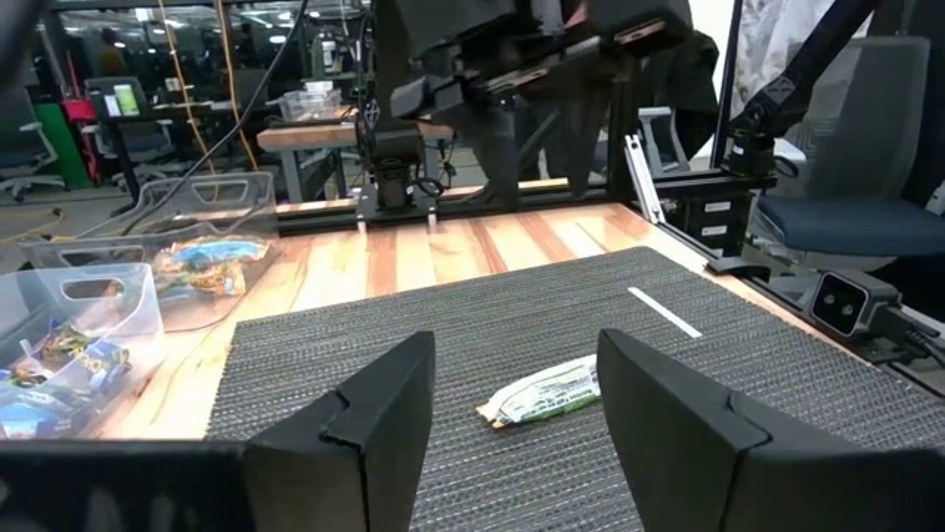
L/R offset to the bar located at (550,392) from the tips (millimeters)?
right by 41

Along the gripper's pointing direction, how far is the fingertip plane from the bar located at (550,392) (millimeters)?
193

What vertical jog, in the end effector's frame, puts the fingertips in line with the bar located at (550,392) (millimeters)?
down by 142

